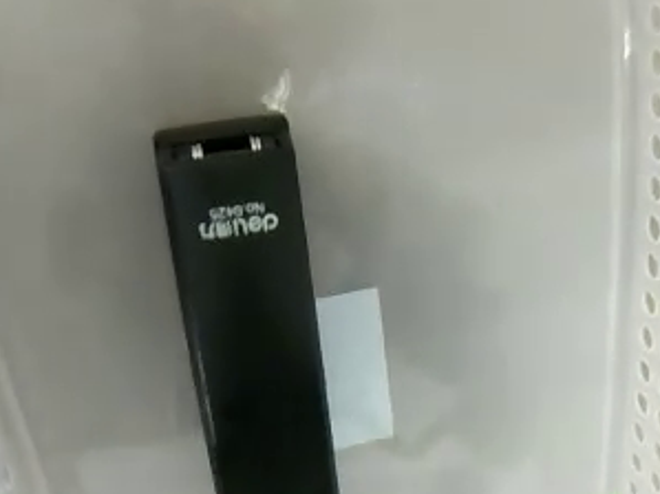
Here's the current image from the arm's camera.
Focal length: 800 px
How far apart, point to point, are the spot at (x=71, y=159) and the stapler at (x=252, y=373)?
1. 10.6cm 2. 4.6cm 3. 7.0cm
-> 3
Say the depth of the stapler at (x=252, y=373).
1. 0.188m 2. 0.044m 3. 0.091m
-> 1
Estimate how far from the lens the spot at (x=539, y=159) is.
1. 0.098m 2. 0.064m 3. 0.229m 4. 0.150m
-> 3
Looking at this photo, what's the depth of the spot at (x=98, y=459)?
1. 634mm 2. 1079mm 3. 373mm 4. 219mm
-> 4
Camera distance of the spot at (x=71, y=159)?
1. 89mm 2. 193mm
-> 2
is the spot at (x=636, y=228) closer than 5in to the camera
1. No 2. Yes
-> 1
